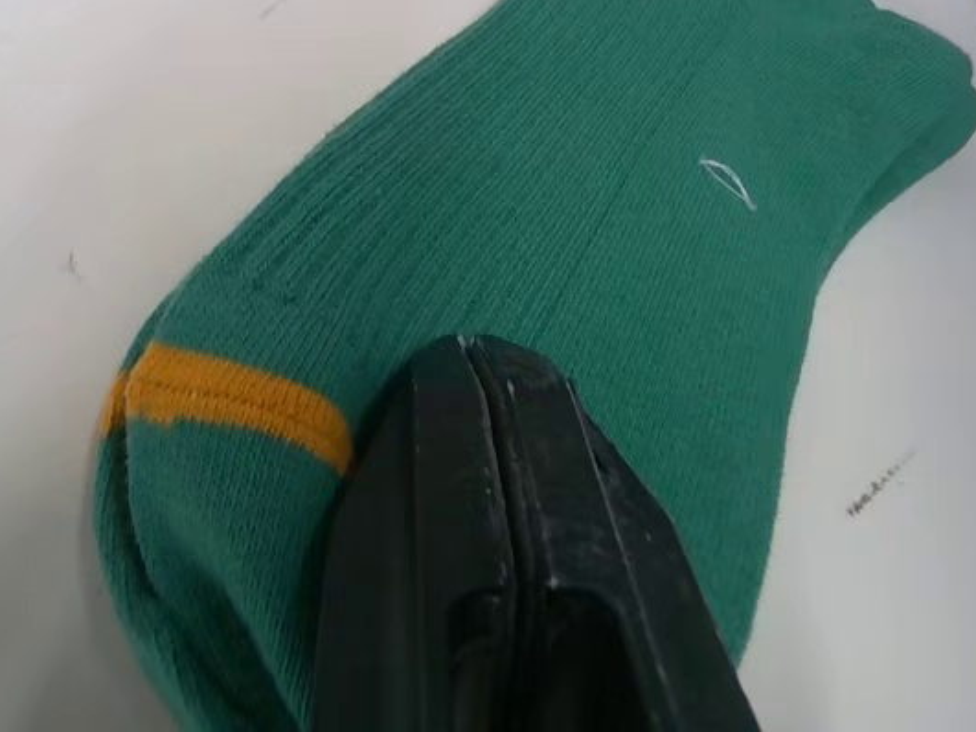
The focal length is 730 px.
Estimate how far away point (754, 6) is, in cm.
15.7
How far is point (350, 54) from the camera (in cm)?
13.5
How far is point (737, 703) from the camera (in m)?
0.05
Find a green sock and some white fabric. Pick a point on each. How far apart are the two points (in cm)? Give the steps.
Green sock: pixel (622, 179), depth ≈ 11.9 cm
White fabric: pixel (113, 111), depth ≈ 11.8 cm
Gap across the image ≈ 8.4 cm
Depth gap = 11.9 - 11.8 = 0.1 cm
Straight-line distance = √(gap across the image² + depth gap²) = √(8.4² + 0.1²) = 8.4 cm
